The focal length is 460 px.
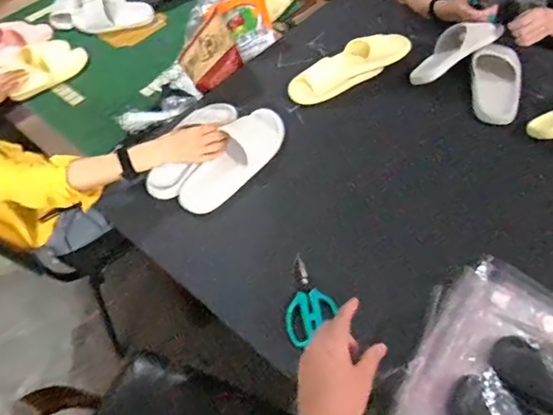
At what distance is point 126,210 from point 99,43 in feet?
2.543

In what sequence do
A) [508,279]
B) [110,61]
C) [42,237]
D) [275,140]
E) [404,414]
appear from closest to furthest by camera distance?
[404,414]
[508,279]
[275,140]
[42,237]
[110,61]

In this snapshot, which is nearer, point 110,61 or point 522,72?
point 522,72

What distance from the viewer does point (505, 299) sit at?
0.702 meters

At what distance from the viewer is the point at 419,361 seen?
0.698m

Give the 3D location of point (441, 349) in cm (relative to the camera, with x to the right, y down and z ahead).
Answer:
(25.6, 21.3, 71.7)

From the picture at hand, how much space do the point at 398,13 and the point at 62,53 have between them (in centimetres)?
103.9

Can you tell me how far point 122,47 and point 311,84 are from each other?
747 mm

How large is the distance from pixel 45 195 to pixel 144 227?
19.5 centimetres

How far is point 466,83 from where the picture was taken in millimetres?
993

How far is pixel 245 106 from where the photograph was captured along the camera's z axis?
108.4cm

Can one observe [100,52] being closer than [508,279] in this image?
No

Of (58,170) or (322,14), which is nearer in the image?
(58,170)

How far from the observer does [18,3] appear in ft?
5.759

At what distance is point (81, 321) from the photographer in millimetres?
1682

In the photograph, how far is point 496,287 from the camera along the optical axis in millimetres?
710

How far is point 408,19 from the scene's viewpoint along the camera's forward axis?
124.9 centimetres

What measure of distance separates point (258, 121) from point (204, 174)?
6.55 inches

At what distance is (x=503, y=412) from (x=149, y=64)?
1.258m

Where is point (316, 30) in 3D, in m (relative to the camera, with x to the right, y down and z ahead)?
(0.135, -0.598, 1.463)

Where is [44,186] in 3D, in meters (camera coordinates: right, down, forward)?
(-0.433, -0.046, 0.891)

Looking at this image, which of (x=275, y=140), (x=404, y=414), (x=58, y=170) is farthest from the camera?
(x=275, y=140)

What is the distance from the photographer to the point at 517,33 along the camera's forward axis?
0.978 m
